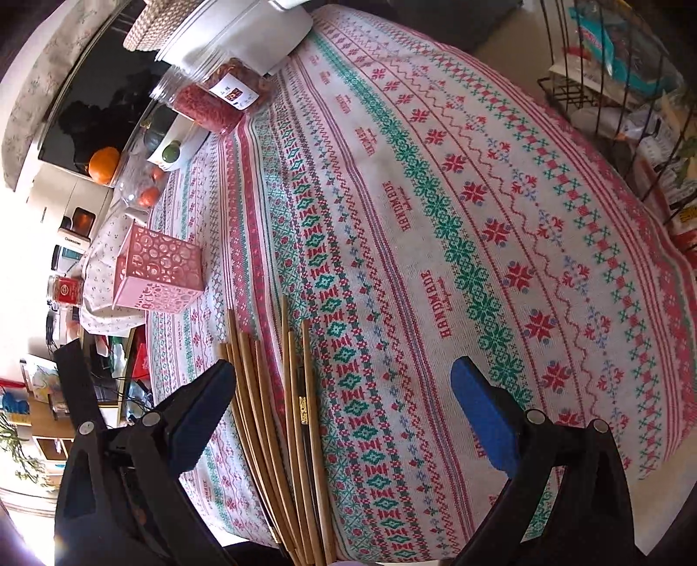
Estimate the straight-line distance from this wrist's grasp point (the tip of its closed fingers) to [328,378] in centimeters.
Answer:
5.8

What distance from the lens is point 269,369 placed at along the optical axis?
0.701 feet

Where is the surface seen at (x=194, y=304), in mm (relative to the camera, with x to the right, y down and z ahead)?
(-188, 21, 302)

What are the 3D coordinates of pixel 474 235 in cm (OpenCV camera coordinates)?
(7.6, -3.0, 14.2)

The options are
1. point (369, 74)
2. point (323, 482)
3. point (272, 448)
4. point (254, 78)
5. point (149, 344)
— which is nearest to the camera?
point (323, 482)

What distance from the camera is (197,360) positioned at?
281 millimetres

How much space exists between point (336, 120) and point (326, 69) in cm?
12.0

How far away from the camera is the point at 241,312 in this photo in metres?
0.246

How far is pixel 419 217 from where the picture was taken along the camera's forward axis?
16.7 centimetres

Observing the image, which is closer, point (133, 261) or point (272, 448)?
point (272, 448)

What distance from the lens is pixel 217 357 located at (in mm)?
256

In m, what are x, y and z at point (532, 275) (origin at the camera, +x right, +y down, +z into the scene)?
(0.102, -0.007, 0.120)

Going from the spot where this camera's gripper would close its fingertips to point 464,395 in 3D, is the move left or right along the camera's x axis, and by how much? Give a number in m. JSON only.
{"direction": "right", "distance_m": 0.048}

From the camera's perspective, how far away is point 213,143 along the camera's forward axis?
1.201 feet

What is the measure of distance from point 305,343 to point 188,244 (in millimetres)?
226

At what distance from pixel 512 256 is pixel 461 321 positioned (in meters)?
0.048

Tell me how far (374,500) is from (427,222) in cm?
18.9

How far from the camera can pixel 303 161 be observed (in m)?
0.237

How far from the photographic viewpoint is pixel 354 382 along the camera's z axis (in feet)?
0.555

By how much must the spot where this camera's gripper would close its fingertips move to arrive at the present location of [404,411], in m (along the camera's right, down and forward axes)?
(0.035, 0.037, 0.016)

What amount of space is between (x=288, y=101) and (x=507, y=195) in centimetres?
28.8

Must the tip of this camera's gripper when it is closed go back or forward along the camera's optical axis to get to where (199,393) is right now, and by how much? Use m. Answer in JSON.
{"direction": "back", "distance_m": 0.051}

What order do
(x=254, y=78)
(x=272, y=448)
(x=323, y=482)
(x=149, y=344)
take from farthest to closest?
1. (x=149, y=344)
2. (x=254, y=78)
3. (x=272, y=448)
4. (x=323, y=482)

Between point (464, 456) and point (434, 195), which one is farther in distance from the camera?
point (434, 195)

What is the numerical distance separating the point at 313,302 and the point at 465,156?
152mm

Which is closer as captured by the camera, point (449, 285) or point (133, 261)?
point (449, 285)

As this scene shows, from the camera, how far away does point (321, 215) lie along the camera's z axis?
21.3 cm
